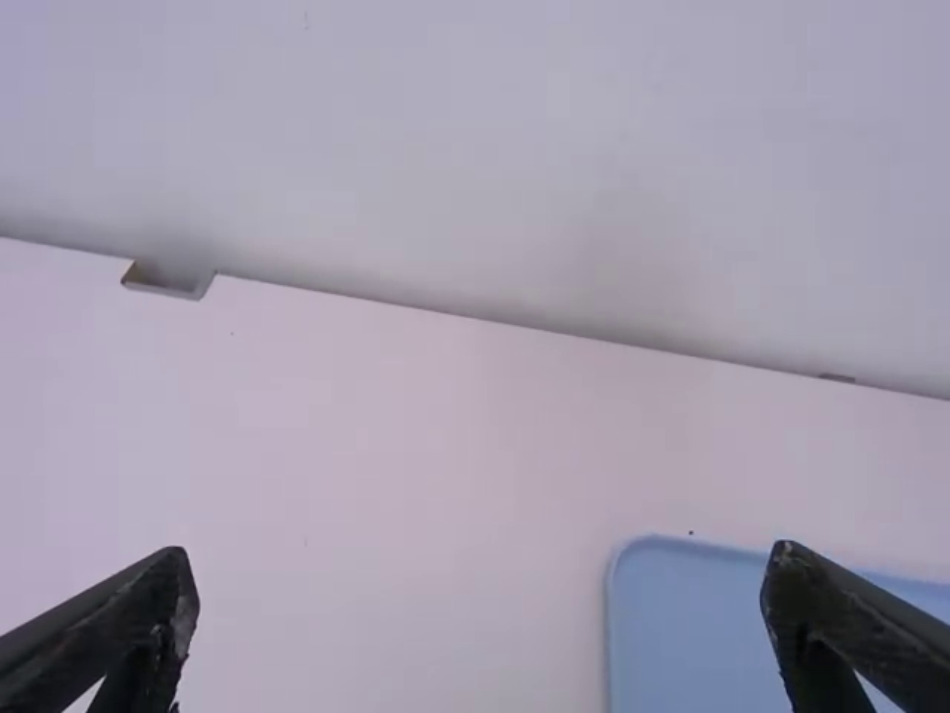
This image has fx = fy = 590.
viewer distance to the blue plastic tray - 34.3 centimeters.
